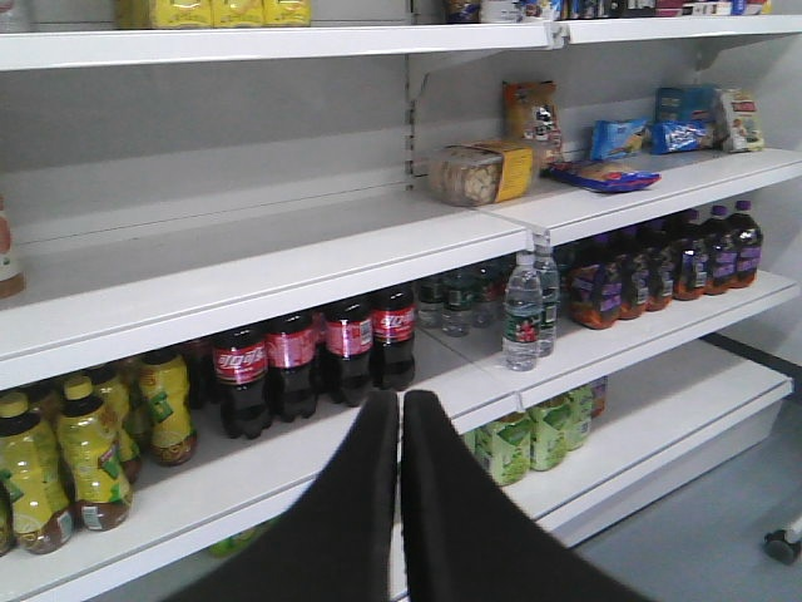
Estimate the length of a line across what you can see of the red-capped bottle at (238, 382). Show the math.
Physical size: about 7.0 cm
Edges: (216, 385), (265, 380)
Size in the image = sqrt((265 - 216)^2 + (385 - 380)^2) = 49 px
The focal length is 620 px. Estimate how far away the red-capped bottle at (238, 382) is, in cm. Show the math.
Depth = focal length * physical size / size in the image = 620 * 7.0 / 49 = 88.6 cm
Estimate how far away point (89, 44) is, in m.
0.566
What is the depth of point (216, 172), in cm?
101.6
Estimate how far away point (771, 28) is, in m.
1.117
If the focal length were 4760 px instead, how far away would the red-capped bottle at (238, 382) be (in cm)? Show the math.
Depth = focal length * physical size / size in the image = 4760 * 7.0 / 49 = 680.0 cm
